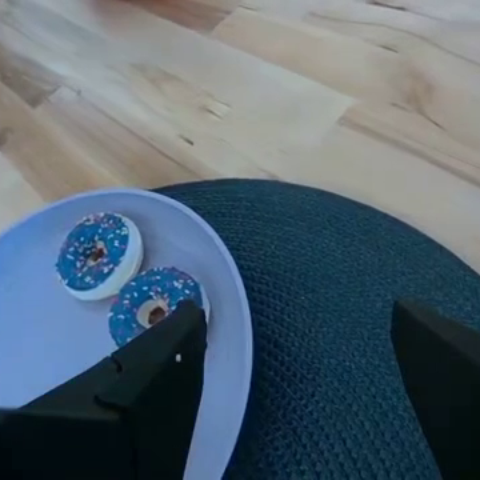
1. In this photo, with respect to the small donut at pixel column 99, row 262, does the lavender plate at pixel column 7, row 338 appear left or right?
left
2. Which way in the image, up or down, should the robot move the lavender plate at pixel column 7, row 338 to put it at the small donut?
up
